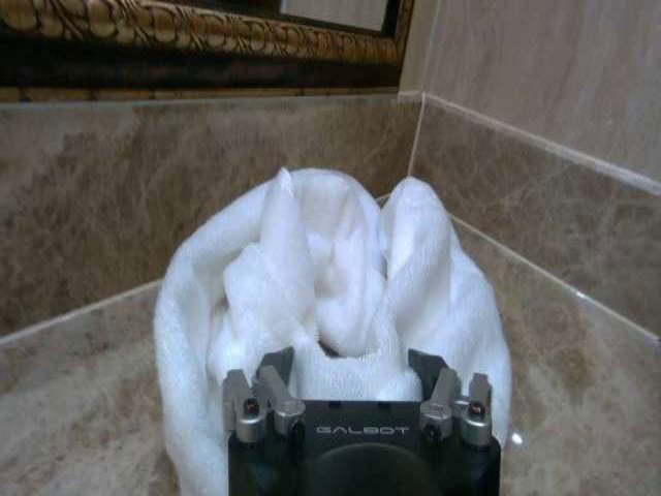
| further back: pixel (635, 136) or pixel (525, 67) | pixel (525, 67) |
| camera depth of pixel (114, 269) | 272 mm |
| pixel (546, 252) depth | 432 mm |
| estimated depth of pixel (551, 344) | 340 mm |
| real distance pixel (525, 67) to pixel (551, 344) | 264 mm |
